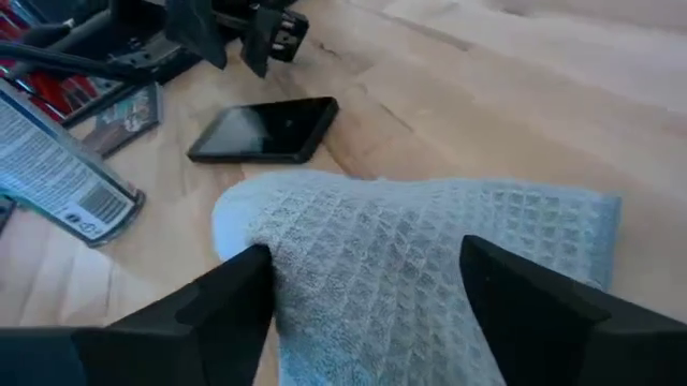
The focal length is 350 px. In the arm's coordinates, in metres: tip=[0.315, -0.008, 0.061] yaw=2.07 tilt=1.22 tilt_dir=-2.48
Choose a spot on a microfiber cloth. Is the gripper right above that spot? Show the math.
Microfiber cloth: pixel (378, 326)
Where the gripper would land: (389, 277)
Error right in the picture ≈ -0.007 m
Error up in the picture ≈ -0.015 m
Picture right, in the arm's axes = (cos(yaw), sin(yaw)) = (cos(2.07), sin(2.07)) = (-0.479, 0.878)
Picture up, in the arm's axes = (-sin(yaw), cos(yaw)) = (-0.878, -0.479)
Move = error right × picture right + error up × picture up = -0.007 × (-0.479, 0.878) + (-0.015) × (-0.878, -0.479) = (0.017, 0.001) m
Target = tip + move = (0.315, -0.008) + (0.017, 0.001) = (0.332, -0.007) m
Distance to move = √(0.017² + 0.001²) = 0.017 m
Lined up (within 0.02 m)? 0.017 < 0.02, so yes
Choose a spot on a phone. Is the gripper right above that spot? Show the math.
Phone: pixel (268, 133)
Where the gripper would land: (389, 277)
Error right in the picture ≈ -0.102 m
Error up in the picture ≈ 0.197 m
Picture right, in the arm's axes = (cos(yaw), sin(yaw)) = (cos(2.07), sin(2.07)) = (-0.479, 0.878)
Picture up, in the arm's axes = (-sin(yaw), cos(yaw)) = (-0.878, -0.479)
Move = error right × picture right + error up × picture up = -0.102 × (-0.479, 0.878) + 0.197 × (-0.878, -0.479) = (-0.124, -0.184) m
Target = tip + move = (0.315, -0.008) + (-0.124, -0.184) = (0.191, -0.192) m
Distance to move = √((-0.124)² + (-0.184)²) = 0.222 m
Lined up (within 0.02 m)? 0.222 ≥ 0.02, so no
